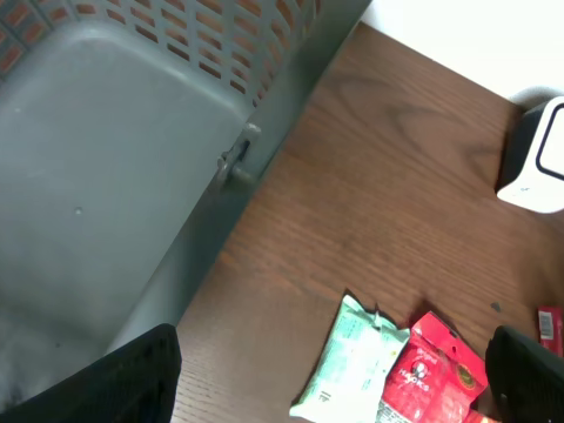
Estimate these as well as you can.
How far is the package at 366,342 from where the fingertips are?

12.7 inches

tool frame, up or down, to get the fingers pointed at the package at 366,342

down

